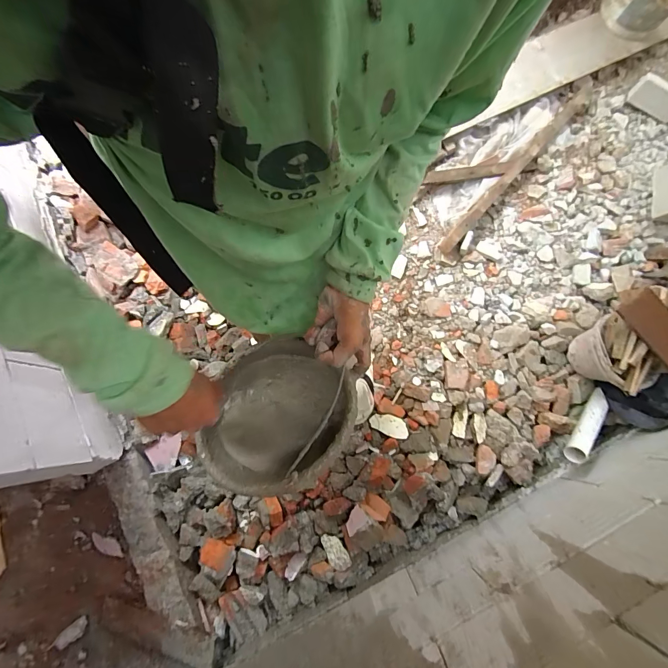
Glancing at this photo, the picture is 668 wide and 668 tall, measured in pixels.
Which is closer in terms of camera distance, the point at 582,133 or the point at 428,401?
the point at 428,401

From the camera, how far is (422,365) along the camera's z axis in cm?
133.5

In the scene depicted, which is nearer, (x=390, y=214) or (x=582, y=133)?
(x=390, y=214)

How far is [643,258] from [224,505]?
180.9 centimetres

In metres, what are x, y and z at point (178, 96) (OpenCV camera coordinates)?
(-0.071, -0.108, 0.164)

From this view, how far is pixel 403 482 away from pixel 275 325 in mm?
922

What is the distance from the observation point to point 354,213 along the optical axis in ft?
1.339

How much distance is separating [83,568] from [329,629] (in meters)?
0.870

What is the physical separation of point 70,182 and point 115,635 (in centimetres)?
170.1

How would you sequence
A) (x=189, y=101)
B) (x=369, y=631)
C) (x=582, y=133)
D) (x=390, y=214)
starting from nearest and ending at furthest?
1. (x=189, y=101)
2. (x=390, y=214)
3. (x=369, y=631)
4. (x=582, y=133)

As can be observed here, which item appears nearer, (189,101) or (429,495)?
(189,101)

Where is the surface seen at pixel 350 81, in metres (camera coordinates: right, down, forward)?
(0.009, -0.140, 0.200)

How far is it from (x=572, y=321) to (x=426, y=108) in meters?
1.379

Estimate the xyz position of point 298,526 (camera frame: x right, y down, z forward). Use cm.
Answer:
(-11.8, 64.7, 121.4)

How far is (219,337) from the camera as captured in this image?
1388 mm

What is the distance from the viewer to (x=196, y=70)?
0.162 metres

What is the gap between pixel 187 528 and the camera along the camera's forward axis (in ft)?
4.132

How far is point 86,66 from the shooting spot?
6.79 inches

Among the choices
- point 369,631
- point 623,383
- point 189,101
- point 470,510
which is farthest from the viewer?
point 470,510

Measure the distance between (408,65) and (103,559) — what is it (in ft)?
5.361

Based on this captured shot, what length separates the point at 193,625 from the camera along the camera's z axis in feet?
3.687

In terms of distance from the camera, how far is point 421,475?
122.5 centimetres

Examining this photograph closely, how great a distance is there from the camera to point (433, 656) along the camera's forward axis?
2.391 feet
